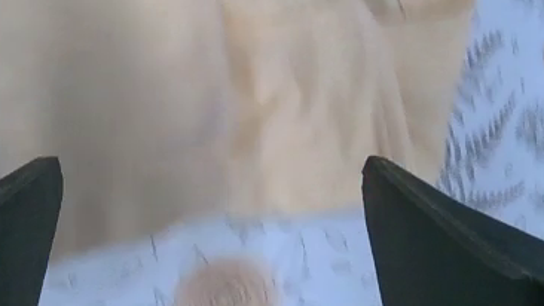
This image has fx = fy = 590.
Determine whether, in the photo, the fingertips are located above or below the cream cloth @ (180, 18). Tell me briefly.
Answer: In the photo, the fingertips are below the cream cloth @ (180, 18).
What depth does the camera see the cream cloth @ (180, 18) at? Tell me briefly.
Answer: About 23.9 centimeters from the camera.
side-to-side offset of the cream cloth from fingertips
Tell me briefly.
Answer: For the cream cloth: 1.4 centimeters left.
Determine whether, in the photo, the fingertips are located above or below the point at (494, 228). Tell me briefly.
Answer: The fingertips appear above the point at (494, 228) in the photo.
